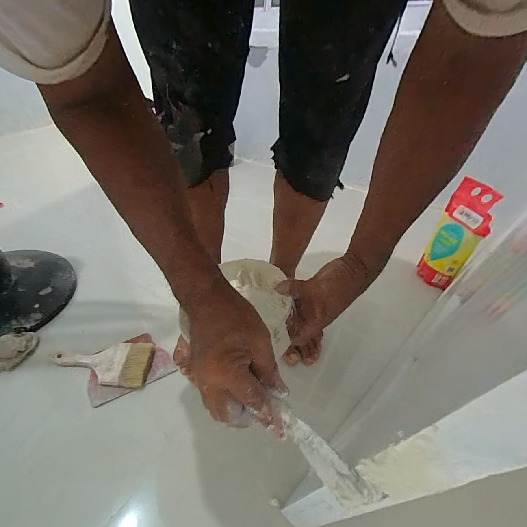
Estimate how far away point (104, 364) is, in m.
0.61
